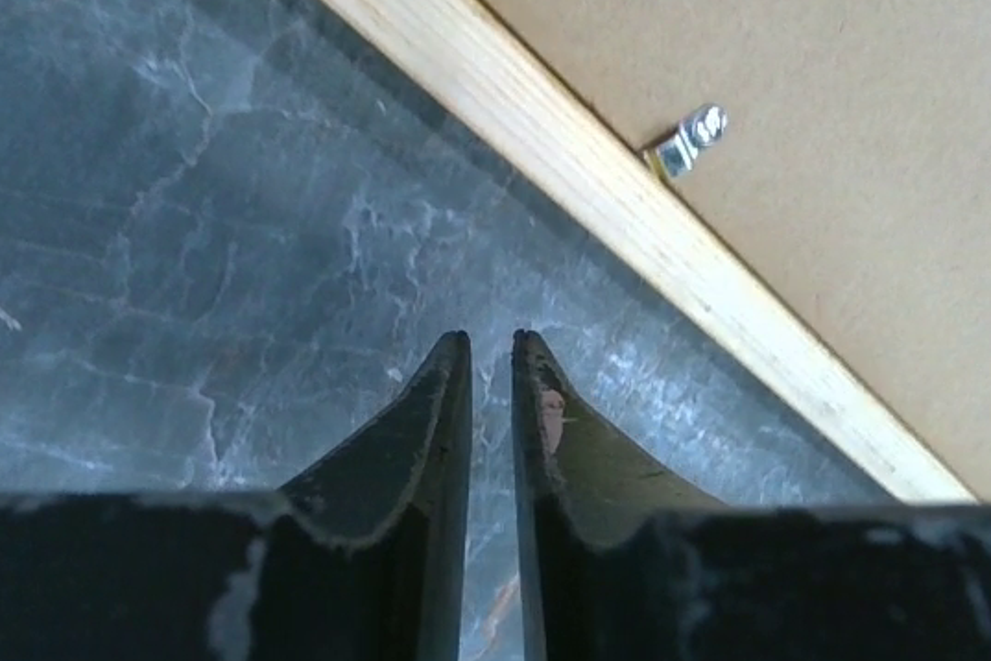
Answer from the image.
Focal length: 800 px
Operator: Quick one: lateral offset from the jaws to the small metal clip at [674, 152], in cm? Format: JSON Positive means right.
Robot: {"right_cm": 3.5}
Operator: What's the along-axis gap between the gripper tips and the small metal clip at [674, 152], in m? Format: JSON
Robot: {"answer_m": 0.030}
